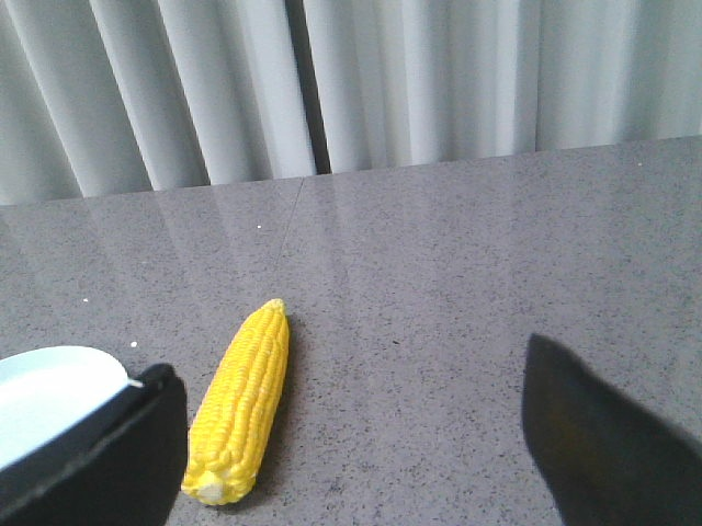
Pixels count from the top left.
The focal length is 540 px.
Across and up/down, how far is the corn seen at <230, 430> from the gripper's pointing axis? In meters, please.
Left: 0.074 m and down: 0.142 m.

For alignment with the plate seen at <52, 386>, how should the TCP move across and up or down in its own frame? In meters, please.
Left: 0.245 m and down: 0.188 m.

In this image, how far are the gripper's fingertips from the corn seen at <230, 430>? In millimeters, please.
231 mm.

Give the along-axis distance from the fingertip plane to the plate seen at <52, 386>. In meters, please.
0.276 m.

